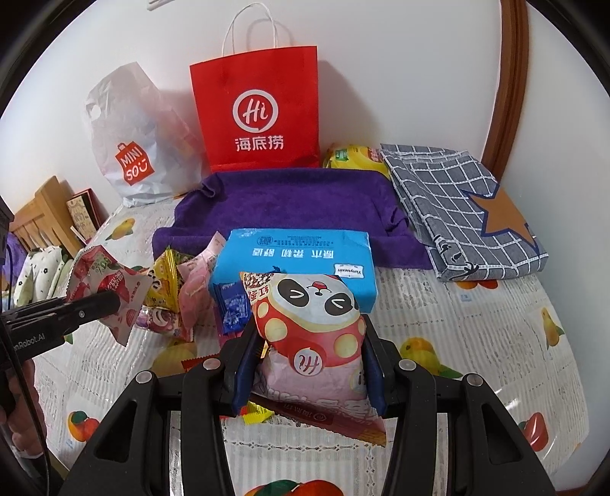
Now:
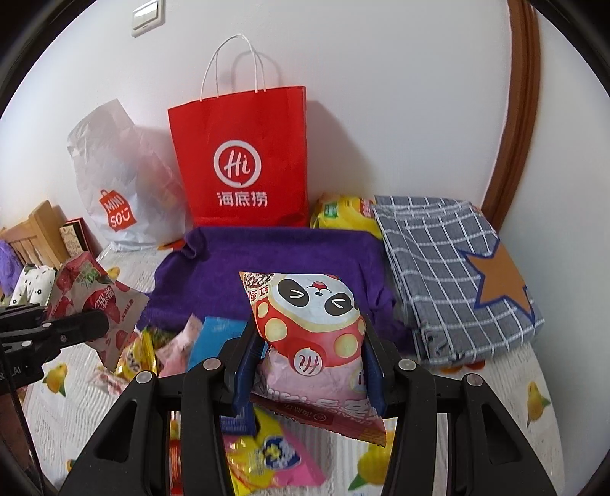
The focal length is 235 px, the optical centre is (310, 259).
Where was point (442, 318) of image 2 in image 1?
[454, 235]
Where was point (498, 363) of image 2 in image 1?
[509, 286]
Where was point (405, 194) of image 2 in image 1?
[409, 143]
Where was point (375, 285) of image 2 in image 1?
[389, 207]
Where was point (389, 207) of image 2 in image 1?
[395, 153]
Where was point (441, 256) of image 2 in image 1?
[446, 193]
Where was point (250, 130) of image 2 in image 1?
[268, 80]
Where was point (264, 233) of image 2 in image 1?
[280, 174]
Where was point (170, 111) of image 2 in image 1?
[191, 67]
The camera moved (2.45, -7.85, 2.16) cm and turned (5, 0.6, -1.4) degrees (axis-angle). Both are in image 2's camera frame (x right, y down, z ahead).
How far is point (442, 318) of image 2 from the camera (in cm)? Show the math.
Same point in image 1: (454, 235)
Lens distortion: too large to triangulate
Estimated depth ≈ 25.9 cm
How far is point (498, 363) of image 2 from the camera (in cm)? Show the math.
Same point in image 1: (509, 286)
Lens distortion: too large to triangulate
Estimated depth ≈ 23.1 cm
